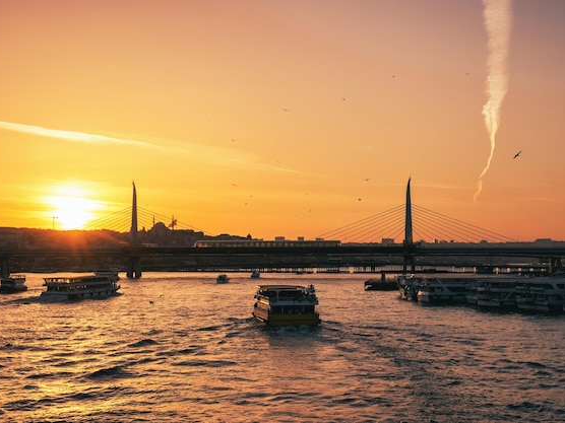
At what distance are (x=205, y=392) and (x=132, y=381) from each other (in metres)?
6.32

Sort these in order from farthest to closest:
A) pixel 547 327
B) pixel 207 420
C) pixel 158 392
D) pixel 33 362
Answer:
pixel 547 327 > pixel 33 362 > pixel 158 392 > pixel 207 420

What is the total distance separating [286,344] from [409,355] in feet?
40.8

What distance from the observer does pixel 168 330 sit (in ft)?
252

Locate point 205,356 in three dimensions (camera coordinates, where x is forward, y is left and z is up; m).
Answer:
(59.05, 6.53, -12.39)

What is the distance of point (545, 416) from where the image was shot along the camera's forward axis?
39233 mm

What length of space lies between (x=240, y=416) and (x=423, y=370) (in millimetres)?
17564

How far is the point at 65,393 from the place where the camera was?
45.3 m

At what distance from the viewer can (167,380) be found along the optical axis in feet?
160

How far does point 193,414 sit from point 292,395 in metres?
7.39

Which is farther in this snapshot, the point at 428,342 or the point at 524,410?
the point at 428,342

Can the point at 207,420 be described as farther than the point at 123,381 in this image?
No

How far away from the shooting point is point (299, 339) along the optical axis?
68612mm

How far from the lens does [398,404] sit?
138 ft

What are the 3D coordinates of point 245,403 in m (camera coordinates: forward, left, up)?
(42.39, 2.27, -11.76)

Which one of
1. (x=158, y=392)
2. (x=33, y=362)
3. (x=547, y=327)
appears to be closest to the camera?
(x=158, y=392)

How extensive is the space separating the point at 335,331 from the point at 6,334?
3521cm

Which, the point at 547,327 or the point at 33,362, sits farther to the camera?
the point at 547,327

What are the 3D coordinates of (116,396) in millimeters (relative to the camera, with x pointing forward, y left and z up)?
(44389, 10625, -11838)

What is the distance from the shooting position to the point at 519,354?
59474mm

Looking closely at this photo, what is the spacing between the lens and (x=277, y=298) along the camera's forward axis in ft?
253

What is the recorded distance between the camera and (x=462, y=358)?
57.1 metres

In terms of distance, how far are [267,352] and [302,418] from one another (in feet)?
73.0
